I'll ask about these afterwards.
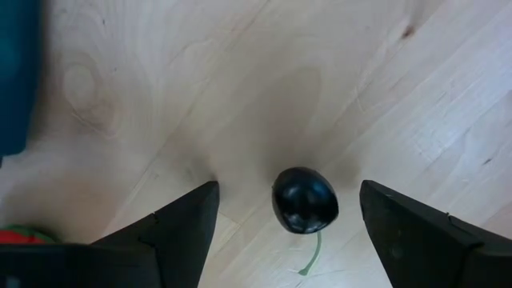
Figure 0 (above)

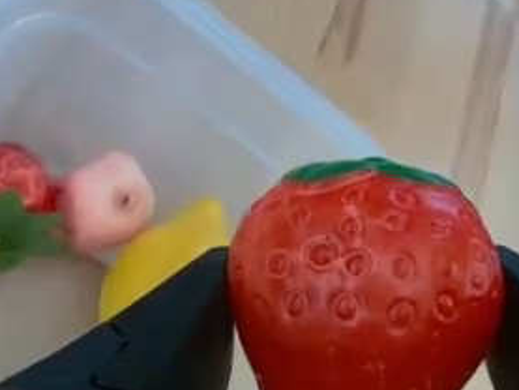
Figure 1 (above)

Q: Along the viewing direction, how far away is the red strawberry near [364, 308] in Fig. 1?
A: It's roughly 3.1in from the lens.
